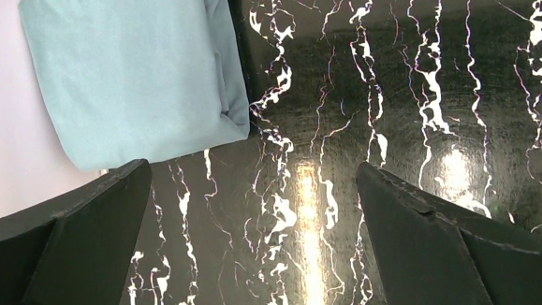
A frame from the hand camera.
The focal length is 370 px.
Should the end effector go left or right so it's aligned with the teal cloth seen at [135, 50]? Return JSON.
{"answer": "left"}
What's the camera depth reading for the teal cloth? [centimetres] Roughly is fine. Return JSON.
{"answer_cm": 39}
